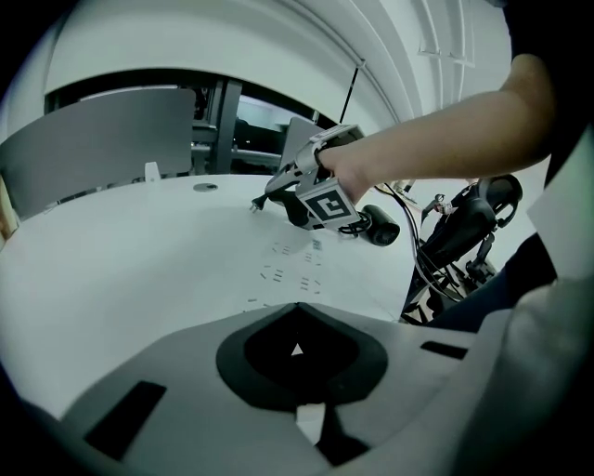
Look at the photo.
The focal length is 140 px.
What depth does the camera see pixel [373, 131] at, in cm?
121.9
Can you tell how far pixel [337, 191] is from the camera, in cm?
15.2
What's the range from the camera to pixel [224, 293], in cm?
13.5
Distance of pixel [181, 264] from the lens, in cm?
14.3
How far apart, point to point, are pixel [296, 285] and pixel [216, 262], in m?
0.106
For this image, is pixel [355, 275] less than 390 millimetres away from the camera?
yes
